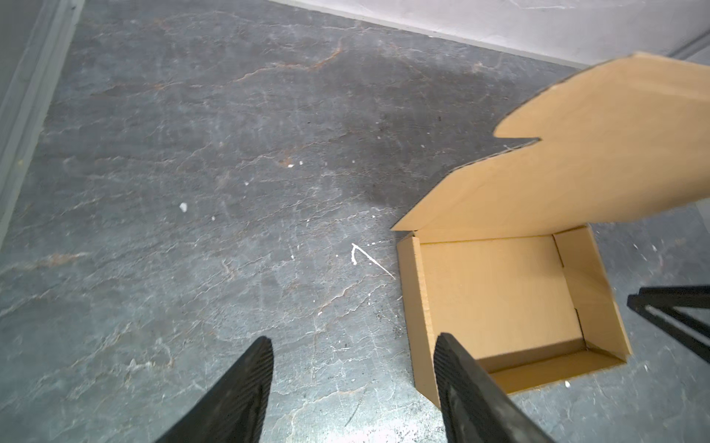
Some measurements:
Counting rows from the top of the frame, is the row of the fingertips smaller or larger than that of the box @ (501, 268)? The row number is larger for the fingertips.
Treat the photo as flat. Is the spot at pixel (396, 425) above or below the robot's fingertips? In the photo, the spot at pixel (396, 425) is below the robot's fingertips.
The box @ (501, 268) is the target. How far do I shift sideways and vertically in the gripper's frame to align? Shift 21.4 cm to the right and 14.4 cm down.
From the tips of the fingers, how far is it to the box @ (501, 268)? Around 34.2 cm, I'd say.
